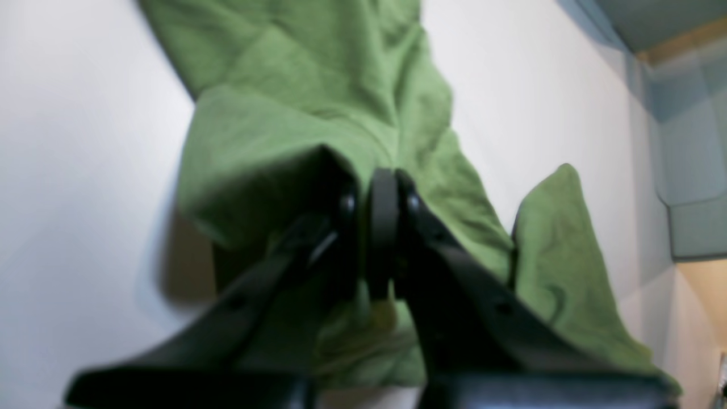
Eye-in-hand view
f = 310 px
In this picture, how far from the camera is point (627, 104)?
Its depth is about 21.3 inches.

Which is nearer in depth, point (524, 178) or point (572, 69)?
That would be point (524, 178).

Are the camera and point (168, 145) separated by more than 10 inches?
Nope.

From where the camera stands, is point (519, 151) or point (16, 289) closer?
Point (16, 289) sits closer.

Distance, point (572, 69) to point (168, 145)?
20.8 inches or so.

